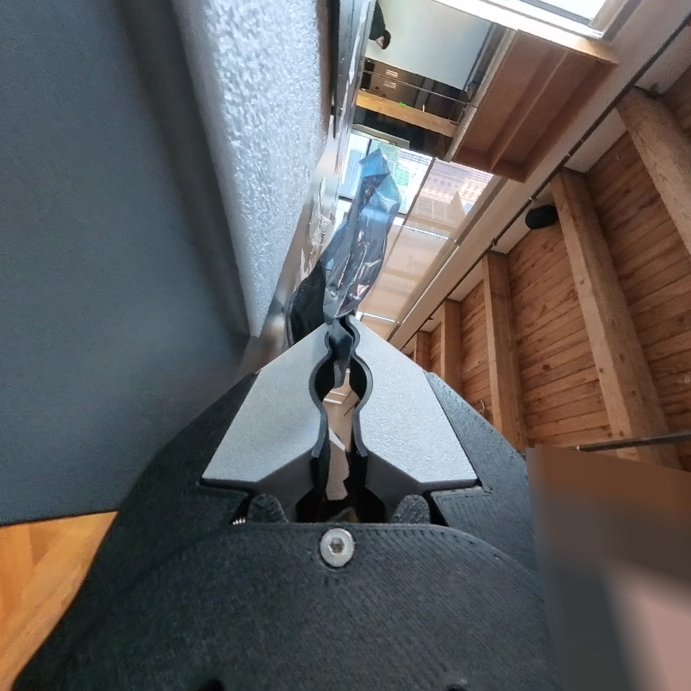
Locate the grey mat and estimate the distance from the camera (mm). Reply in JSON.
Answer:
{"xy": [93, 224], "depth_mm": 37}

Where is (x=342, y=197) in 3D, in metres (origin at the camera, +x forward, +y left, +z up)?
(3.866, 0.036, 1.970)

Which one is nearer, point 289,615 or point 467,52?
point 289,615

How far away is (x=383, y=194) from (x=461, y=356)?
16.561 ft

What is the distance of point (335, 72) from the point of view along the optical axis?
0.15 meters

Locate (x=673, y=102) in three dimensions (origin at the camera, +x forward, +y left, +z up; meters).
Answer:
(2.347, -2.656, 1.968)

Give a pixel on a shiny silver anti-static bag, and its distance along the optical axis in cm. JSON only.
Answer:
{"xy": [355, 254], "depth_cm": 10.7}

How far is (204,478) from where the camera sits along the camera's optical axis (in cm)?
6.5

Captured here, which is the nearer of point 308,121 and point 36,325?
point 36,325

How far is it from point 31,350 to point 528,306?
4133mm

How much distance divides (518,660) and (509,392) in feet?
12.12

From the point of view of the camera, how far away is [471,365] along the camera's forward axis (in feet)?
14.61

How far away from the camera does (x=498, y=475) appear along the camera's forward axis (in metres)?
0.07

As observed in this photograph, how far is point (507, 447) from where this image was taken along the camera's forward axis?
7.1cm

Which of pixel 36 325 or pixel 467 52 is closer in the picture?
pixel 36 325

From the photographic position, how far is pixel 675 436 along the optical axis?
141.5 centimetres

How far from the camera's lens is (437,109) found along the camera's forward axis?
104.87 inches

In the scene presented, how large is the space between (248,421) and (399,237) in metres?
4.70

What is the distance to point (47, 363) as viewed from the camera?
0.115 ft
